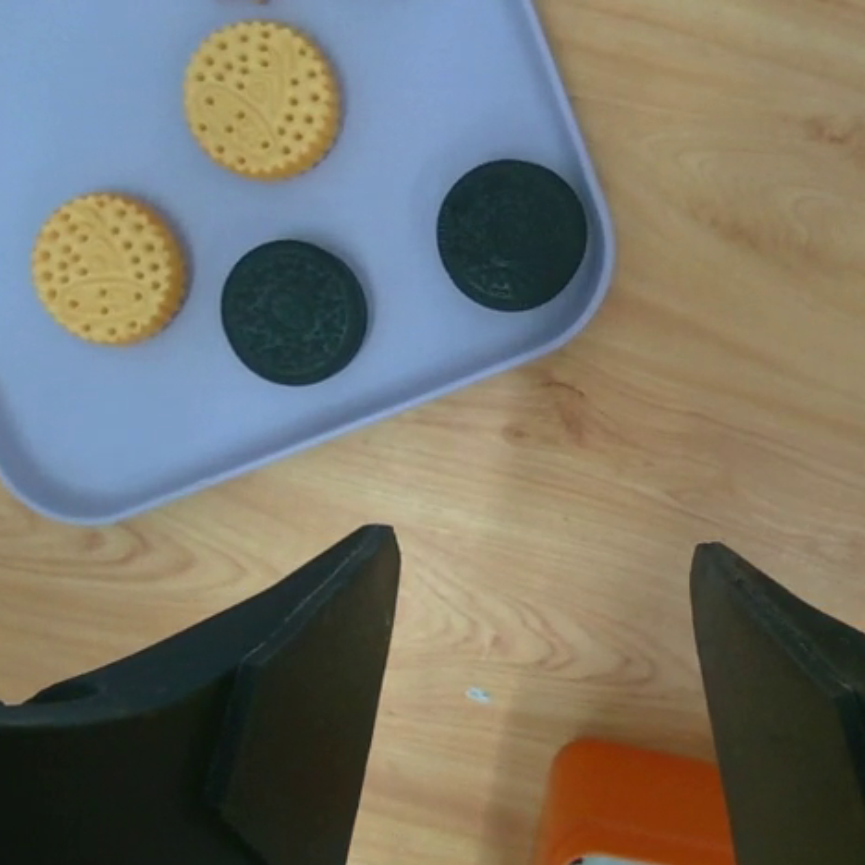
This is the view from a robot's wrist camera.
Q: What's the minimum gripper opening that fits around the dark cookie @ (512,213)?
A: 4.6 cm.
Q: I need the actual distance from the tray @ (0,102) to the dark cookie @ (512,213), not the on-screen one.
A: 17.4 cm.
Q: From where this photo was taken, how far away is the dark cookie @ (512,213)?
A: 24.8 cm.
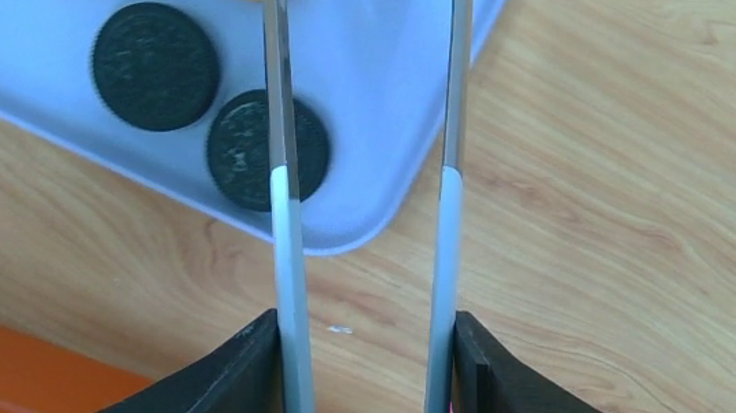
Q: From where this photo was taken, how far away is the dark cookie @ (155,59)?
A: 21.5 cm.
